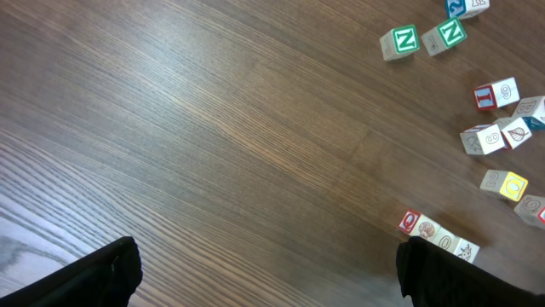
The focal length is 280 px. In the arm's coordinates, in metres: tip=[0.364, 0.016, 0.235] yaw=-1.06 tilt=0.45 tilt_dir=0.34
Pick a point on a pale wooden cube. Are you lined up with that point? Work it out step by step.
Pale wooden cube: at (483, 141)
Spot straight below the gripper: (255, 178)
Gap right in the image: about 0.276 m
Gap up in the image: about 0.047 m
Image right, in the arm's axes = (cos(yaw), sin(yaw)) = (cos(-1.06), sin(-1.06)) = (0.489, -0.872)
Image up, in the arm's axes = (-sin(yaw), cos(yaw)) = (0.872, 0.489)
Move = gap right * image right + gap up * image up = 0.276 * (0.489, -0.872) + 0.047 * (0.872, 0.489) = (0.176, -0.218) m
Goal = tip + move = (0.364, 0.016) + (0.176, -0.218) = (0.540, -0.202) m
Distance to move = sqrt(0.176^2 + (-0.218)^2) = 0.280 m
Lined up (within 0.02 m)? 0.280 >= 0.02, so no
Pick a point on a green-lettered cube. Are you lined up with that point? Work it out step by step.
Green-lettered cube: at (400, 43)
Spot straight below the gripper: (255, 178)
Gap right in the image: about 0.168 m
Gap up in the image: about 0.160 m
Image right, in the arm's axes = (cos(yaw), sin(yaw)) = (cos(-1.06), sin(-1.06)) = (0.489, -0.872)
Image up, in the arm's axes = (-sin(yaw), cos(yaw)) = (0.872, 0.489)
Move = gap right * image right + gap up * image up = 0.168 * (0.489, -0.872) + 0.160 * (0.872, 0.489) = (0.222, -0.068) m
Goal = tip + move = (0.364, 0.016) + (0.222, -0.068) = (0.586, -0.052) m
Distance to move = sqrt(0.222^2 + (-0.068)^2) = 0.232 m
Lined up (within 0.02 m)? 0.232 >= 0.02, so no
